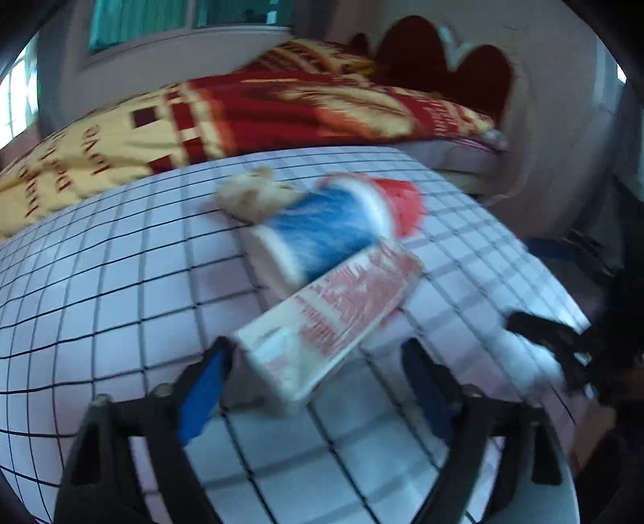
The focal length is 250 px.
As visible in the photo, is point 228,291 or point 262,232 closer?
point 262,232

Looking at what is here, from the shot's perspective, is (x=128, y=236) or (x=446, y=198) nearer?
(x=128, y=236)

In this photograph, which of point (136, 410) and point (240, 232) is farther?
point (240, 232)

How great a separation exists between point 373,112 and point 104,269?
53.0cm

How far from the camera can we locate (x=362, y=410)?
124mm

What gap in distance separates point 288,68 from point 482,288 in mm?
1408

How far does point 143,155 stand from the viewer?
11.02 inches

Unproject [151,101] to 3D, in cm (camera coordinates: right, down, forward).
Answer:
(-28.2, -29.9, 27.5)

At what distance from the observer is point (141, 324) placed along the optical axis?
14.1 centimetres

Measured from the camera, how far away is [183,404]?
0.216ft

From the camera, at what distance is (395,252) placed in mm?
137

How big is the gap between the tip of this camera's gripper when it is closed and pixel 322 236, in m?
0.059

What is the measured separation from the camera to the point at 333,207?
150 mm

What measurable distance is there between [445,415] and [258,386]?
10.1cm

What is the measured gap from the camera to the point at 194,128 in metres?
0.303

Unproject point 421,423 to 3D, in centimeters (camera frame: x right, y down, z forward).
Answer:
(6.3, 8.9, 11.8)

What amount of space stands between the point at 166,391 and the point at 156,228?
0.200 metres

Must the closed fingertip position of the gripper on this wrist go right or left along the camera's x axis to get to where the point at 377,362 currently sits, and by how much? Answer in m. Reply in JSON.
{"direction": "right", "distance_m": 0.039}

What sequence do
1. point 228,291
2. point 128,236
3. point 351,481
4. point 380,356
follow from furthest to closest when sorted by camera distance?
point 128,236
point 228,291
point 380,356
point 351,481

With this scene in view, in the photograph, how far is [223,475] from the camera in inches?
3.51

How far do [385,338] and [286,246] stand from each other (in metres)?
0.089

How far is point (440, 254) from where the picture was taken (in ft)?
0.735

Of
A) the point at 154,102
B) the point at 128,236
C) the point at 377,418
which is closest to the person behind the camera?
the point at 377,418

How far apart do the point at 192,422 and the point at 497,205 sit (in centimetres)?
124.5

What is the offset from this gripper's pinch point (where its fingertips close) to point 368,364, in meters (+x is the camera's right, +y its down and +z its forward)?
(0.033, 0.021, 0.013)

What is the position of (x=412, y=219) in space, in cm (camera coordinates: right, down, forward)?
(8.7, -4.9, 20.6)

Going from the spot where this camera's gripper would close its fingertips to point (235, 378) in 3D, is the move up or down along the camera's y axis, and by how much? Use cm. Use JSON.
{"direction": "down", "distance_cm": 2.6}
